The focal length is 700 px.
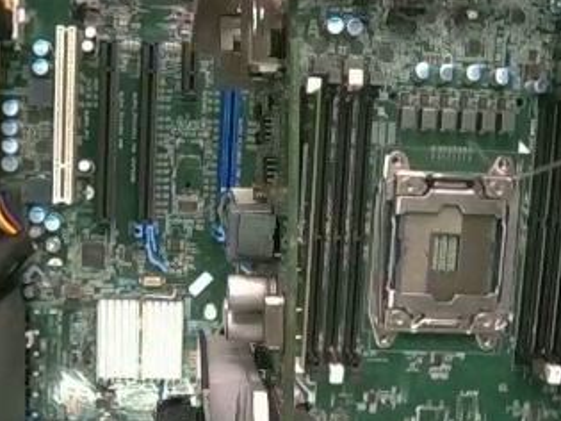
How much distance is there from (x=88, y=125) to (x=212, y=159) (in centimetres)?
6.5

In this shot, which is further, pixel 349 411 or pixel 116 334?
pixel 349 411

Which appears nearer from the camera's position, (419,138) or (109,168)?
(109,168)

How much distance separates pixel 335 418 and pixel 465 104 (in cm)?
17.7

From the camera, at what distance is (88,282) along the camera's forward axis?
35.0 centimetres

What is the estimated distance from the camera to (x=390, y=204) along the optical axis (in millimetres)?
370

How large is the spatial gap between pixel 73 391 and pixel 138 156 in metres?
0.127

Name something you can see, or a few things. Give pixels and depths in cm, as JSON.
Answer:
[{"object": "green motherboard", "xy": [180, 234], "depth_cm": 35.6}]

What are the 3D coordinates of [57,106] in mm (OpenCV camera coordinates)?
(-107, -50, 328)

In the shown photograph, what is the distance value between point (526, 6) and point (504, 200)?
9.9 cm

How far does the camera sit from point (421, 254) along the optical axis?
0.375 m

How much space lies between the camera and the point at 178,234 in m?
0.356

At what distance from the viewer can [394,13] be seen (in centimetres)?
36.1

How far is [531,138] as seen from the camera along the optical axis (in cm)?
38.1

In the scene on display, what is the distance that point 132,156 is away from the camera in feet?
1.141

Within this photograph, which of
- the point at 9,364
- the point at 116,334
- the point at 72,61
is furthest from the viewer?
the point at 116,334

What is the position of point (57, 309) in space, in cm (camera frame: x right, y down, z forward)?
(-11.4, 5.1, 34.9)

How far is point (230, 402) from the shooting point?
129 mm
